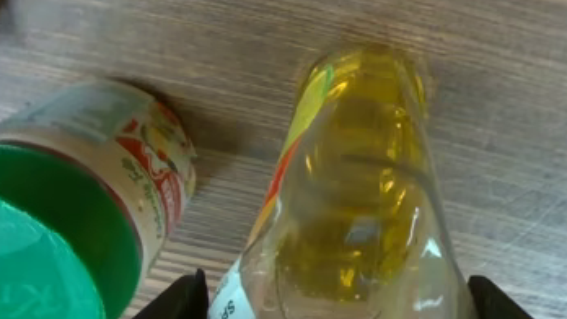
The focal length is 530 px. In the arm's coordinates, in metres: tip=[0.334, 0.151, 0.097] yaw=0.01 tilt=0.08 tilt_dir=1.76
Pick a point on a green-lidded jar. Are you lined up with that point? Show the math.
Green-lidded jar: at (2, 254)
Spot straight below the gripper: (341, 103)
Error right in the image ≈ -0.080 m
Error up in the image ≈ -0.012 m
Image right, in the arm's axes = (cos(yaw), sin(yaw)) = (cos(0.01), sin(0.01)) = (1.000, 0.010)
Image up, in the arm's axes = (-sin(yaw), cos(yaw)) = (-0.010, 1.000)
Move = error right × image right + error up × image up = -0.080 × (1.000, 0.010) + (-0.012) × (-0.010, 1.000) = (-0.080, -0.013) m
Goal = tip + move = (0.334, 0.151) + (-0.080, -0.013) = (0.254, 0.138) m
Distance to move = √((-0.080)² + (-0.013)²) = 0.081 m
Lined up (within 0.02 m)? 0.081 ≥ 0.02, so no
